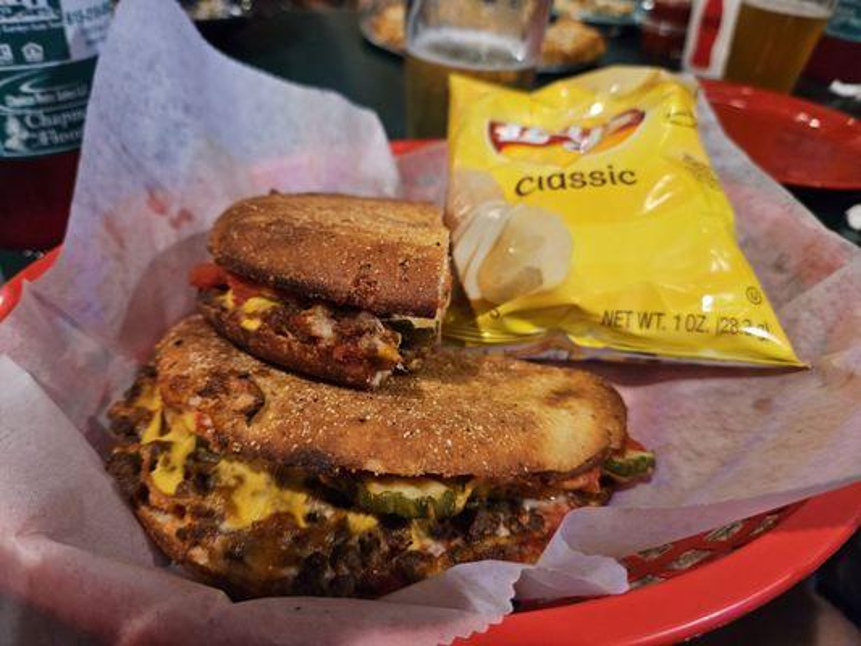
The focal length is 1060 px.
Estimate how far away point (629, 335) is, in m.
0.405
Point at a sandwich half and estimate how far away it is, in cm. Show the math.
Position in the image: (361, 465)
Edge pixels: (109, 470), (651, 461)
Span in the image = sqrt((651 - 109)^2 + (470 - 461)^2) = 542 px
Real span: about 16.5 cm
Depth = focal length * real span / span in the image = 1060 * 16.5 / 542 = 32.3 cm
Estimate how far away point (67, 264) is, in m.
0.373
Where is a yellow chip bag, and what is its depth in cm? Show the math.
Position in the image: (596, 226)
Edge pixels: (451, 110), (800, 362)
Span in the image = sqrt((800 - 451)^2 + (362 - 110)^2) = 430 px
Real span: about 17.1 cm
Depth = focal length * real span / span in the image = 1060 * 17.1 / 430 = 42.2 cm
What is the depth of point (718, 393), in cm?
40.0
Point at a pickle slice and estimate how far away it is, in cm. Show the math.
Position in the image: (411, 498)
Edge pixels: (357, 494), (466, 499)
Span in the image = sqrt((466 - 357)^2 + (499 - 494)^2) = 109 px
Real span: about 3.2 cm
Depth = focal length * real span / span in the image = 1060 * 3.2 / 109 = 31.1 cm
